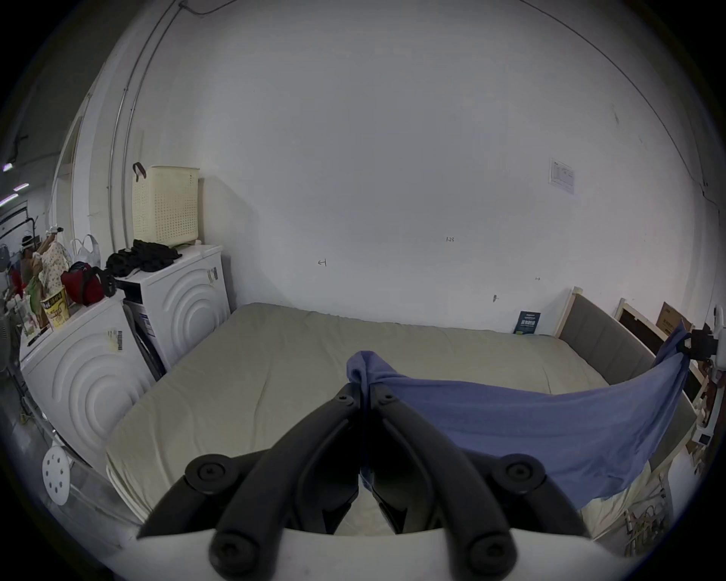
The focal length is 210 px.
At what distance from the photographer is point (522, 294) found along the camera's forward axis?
1.05 metres

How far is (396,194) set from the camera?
0.96m

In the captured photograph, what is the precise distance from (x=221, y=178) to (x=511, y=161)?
5.382 feet

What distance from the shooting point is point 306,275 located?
1.17 metres

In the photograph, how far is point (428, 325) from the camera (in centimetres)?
118.7

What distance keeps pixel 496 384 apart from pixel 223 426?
0.97 m

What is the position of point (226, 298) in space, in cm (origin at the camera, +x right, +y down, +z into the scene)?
(-83.5, 4.5, 114.8)

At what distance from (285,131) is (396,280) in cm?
101.3

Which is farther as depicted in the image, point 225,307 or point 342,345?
point 225,307

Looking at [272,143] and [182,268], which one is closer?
[182,268]

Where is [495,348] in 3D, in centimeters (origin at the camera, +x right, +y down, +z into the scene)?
(67.0, 29.2, 93.3)

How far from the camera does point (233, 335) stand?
2.835 feet

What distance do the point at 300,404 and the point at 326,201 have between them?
0.91m

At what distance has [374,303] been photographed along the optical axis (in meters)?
1.18

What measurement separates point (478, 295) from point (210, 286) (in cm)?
148.2

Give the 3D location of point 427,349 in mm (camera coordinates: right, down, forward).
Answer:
(290, 263, 920)

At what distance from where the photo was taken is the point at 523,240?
0.94 metres

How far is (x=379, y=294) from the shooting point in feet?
3.79

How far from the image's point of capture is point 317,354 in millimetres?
830

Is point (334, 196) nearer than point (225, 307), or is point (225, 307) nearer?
point (334, 196)

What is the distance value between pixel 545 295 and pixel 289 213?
1595 millimetres

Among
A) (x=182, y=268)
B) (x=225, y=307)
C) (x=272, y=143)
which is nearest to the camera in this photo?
(x=182, y=268)

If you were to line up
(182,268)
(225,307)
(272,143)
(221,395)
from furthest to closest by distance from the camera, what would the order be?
(225,307) > (272,143) > (182,268) > (221,395)
